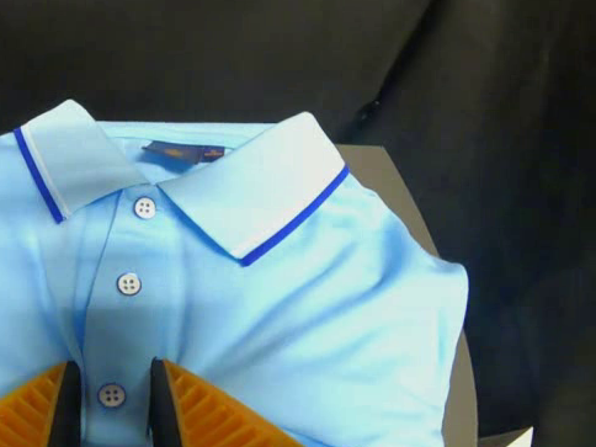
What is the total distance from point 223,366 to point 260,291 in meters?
0.040

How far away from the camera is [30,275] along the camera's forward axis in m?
0.134

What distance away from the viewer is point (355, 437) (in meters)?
0.145

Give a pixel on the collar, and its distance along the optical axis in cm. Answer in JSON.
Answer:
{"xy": [184, 187], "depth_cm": 17.0}

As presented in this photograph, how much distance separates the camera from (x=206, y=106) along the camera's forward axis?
0.677 m

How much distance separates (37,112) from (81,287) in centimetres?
58.4

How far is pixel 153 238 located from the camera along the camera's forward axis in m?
0.162

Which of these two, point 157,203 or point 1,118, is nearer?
point 157,203

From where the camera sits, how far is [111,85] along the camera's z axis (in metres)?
0.562

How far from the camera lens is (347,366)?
162mm

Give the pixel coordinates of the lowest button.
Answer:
(111, 397)

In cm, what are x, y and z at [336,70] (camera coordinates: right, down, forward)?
(10.0, -32.4, 71.9)

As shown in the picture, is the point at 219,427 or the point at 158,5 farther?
the point at 158,5

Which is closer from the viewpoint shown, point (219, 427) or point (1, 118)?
point (219, 427)

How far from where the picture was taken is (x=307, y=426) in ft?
0.460

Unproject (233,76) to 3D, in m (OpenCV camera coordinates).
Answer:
(-0.096, -0.290, 0.645)

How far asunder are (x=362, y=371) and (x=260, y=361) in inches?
1.89

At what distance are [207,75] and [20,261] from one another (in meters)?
0.578

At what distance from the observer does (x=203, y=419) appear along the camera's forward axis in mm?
105

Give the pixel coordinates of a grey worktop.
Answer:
(384, 176)
